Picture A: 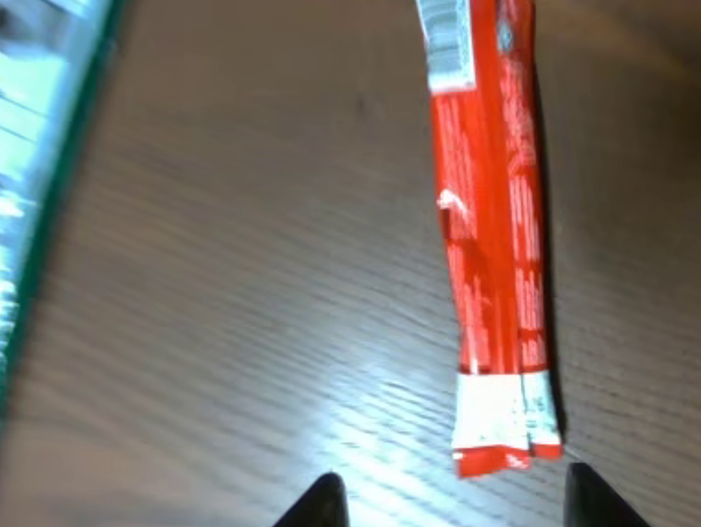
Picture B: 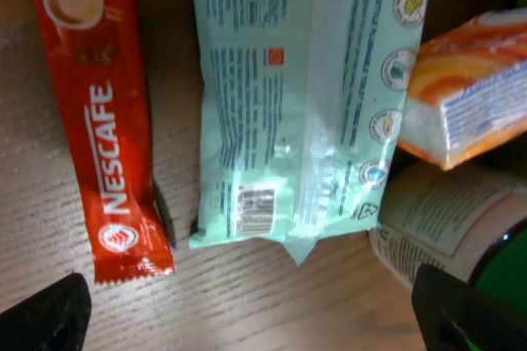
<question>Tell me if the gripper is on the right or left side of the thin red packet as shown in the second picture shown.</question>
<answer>right</answer>
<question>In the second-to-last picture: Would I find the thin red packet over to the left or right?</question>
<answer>right</answer>
